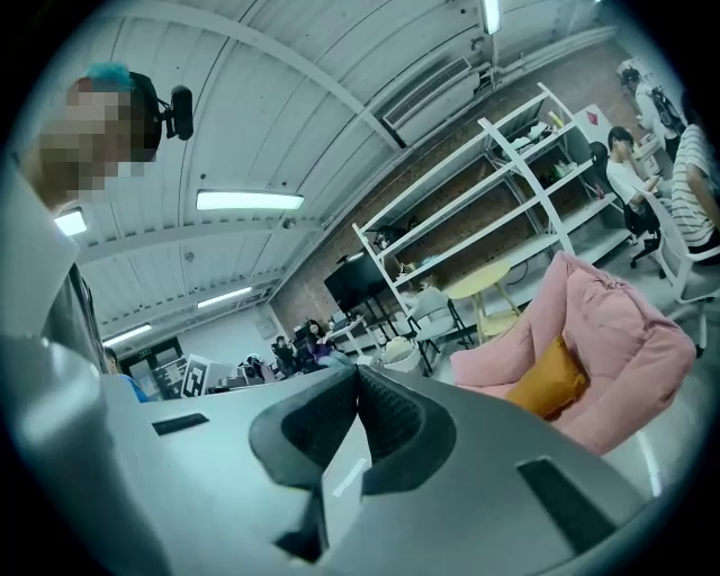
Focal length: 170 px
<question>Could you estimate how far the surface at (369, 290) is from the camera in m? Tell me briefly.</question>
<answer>Estimated at 2.64 metres.</answer>
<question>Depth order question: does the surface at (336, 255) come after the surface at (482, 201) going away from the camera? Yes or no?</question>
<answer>yes</answer>
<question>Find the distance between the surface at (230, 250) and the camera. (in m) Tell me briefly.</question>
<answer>Roughly 2.37 metres from the viewpoint.</answer>
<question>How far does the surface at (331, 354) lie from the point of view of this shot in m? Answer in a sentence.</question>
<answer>That's 2.54 metres.</answer>
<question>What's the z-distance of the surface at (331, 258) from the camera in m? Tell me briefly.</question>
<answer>Depth: 3.43 metres.</answer>
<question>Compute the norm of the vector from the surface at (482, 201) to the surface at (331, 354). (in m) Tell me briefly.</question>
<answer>About 3.08 metres apart.</answer>
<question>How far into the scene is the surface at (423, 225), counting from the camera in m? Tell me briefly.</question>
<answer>Looks like 1.75 metres.</answer>
